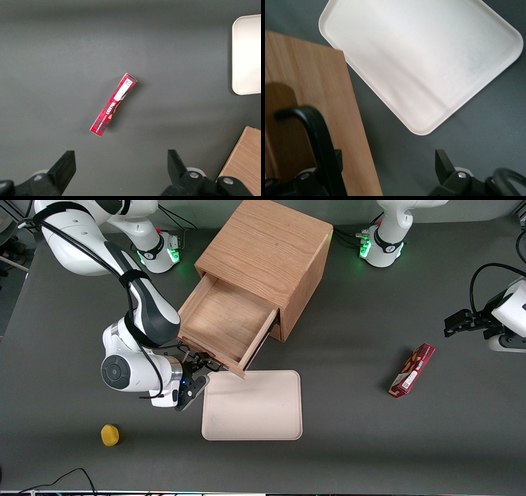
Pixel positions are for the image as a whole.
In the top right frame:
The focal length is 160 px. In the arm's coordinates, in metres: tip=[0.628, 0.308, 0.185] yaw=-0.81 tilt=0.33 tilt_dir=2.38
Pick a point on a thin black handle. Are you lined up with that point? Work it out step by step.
Thin black handle: pixel (314, 134)
Where the gripper would land: (423, 109)
Offset right in the image ≈ -0.028 m
Offset up in the image ≈ 0.036 m (measured parallel to the ground, though from here the point appears below the landing spot)
Image right, in the arm's axes = (cos(yaw), sin(yaw)) = (cos(-0.81), sin(-0.81)) = (0.689, -0.724)
Image up, in the arm's axes = (-sin(yaw), cos(yaw)) = (0.724, 0.689)
Move = offset right × image right + offset up × image up = -0.028 × (0.689, -0.724) + 0.036 × (0.724, 0.689) = (0.007, 0.045) m
New position = tip + move = (0.628, 0.308) + (0.007, 0.045) = (0.635, 0.353) m
Distance to move = √(0.007² + 0.045²) = 0.046 m
Lined up (within 0.02 m)? 0.046 ≥ 0.02, so no
